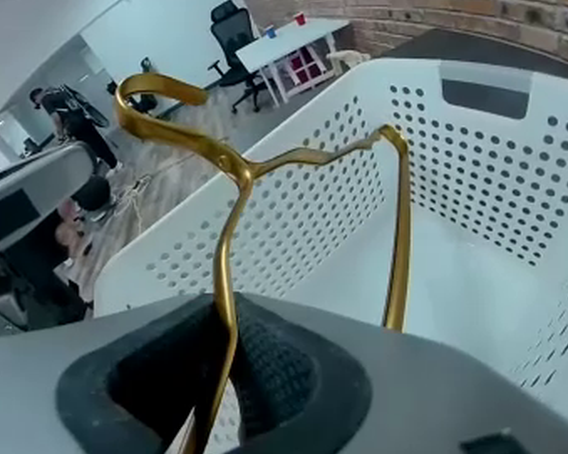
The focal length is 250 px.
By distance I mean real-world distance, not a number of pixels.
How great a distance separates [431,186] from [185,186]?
215.0cm

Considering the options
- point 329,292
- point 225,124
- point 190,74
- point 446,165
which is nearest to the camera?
point 446,165

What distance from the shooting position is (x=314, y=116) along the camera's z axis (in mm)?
237

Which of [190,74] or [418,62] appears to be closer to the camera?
[418,62]

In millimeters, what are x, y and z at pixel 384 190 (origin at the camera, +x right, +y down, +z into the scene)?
(144, -48, 362)

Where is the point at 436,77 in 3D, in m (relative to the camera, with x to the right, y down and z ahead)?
(0.147, -0.125, 0.199)

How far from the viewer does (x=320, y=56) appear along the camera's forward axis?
49.14 inches

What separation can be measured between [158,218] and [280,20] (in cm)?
227.6

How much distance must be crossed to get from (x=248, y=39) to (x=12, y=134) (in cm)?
468.0

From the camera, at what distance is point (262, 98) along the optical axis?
2.632m

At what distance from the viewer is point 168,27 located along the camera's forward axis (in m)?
2.743

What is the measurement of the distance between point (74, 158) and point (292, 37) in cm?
159.0

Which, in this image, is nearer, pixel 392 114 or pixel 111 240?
pixel 392 114

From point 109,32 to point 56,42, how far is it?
3.072ft

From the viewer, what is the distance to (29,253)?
0.407ft

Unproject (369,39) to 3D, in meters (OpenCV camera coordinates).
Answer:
(0.479, -0.894, 1.053)

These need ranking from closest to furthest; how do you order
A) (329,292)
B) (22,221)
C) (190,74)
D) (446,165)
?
(22,221) → (446,165) → (329,292) → (190,74)

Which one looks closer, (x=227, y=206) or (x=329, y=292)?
(x=227, y=206)

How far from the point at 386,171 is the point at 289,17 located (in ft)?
7.416

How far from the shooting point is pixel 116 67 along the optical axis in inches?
113.23

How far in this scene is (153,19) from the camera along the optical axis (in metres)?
2.573

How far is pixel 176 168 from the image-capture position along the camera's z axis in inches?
95.38

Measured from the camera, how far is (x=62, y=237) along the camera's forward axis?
138mm
